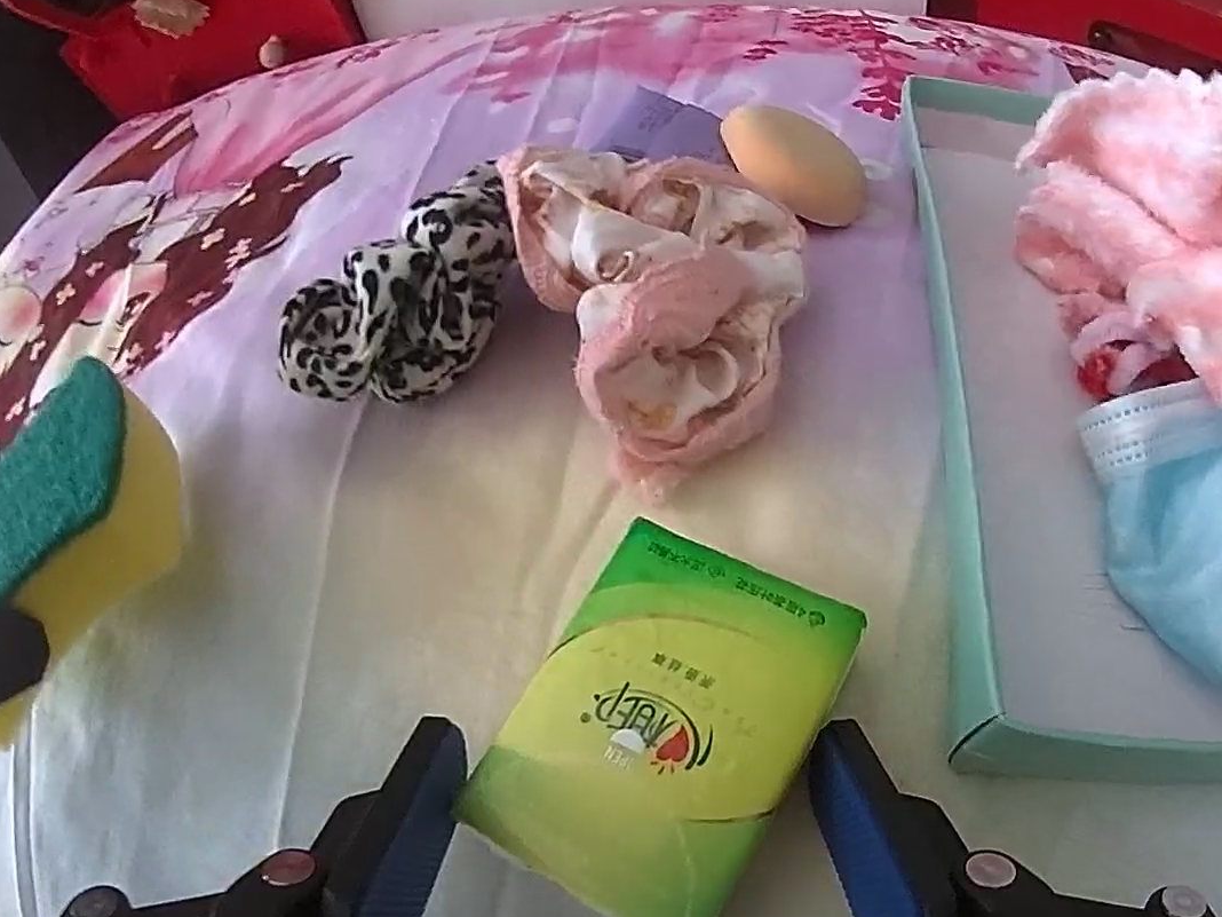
- If the image is read out row by row starting from the top, is the leopard-print scrunchie at (390, 311) reached before the green tissue pack at (665, 724)?
A. no
B. yes
- B
- Imagine a barrier running down the right edge of the frame. Which would be nearer to it sideways, the leopard-print scrunchie at (390, 311) or the green tissue pack at (665, 724)?
A. the green tissue pack
B. the leopard-print scrunchie
- A
- Seen from the camera, does reaching the green tissue pack at (665, 724) from its left put the hand between the leopard-print scrunchie at (390, 311) and the green tissue pack at (665, 724)?
A. yes
B. no
- A
